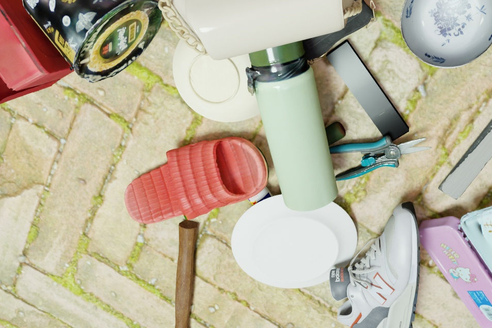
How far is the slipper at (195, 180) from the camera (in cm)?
67.2
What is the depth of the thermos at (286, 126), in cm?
58.9
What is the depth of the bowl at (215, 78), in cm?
61.7
